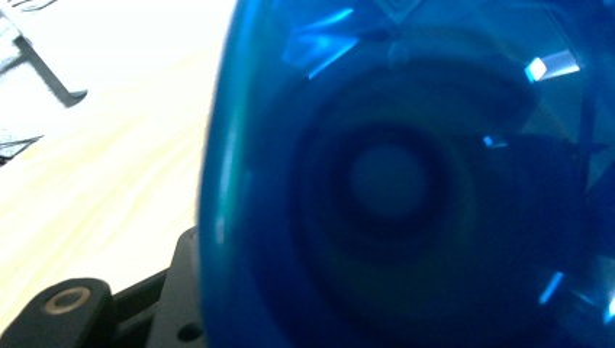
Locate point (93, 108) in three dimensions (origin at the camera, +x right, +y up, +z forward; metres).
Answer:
(-0.218, 0.068, 0.319)

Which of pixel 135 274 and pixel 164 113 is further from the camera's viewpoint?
pixel 164 113

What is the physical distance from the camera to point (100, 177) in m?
0.28

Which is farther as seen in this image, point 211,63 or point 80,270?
point 211,63

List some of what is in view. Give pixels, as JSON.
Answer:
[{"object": "blue bottle", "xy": [406, 180]}]

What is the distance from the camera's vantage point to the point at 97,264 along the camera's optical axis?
0.815 ft

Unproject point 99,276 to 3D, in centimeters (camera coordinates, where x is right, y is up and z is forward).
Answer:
(-16.3, -8.0, 24.4)

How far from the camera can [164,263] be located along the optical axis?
0.24 meters

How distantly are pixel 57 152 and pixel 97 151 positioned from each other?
0.04 m

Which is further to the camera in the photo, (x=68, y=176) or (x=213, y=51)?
(x=213, y=51)

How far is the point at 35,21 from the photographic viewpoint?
1.33m

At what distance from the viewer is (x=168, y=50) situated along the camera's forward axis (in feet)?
1.13

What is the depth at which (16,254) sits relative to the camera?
258 millimetres

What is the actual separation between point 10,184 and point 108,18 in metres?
1.34

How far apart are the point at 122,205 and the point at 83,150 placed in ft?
0.26

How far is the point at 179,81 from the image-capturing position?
32.4 cm

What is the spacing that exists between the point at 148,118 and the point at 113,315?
0.943 ft

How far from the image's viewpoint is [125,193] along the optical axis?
274 mm
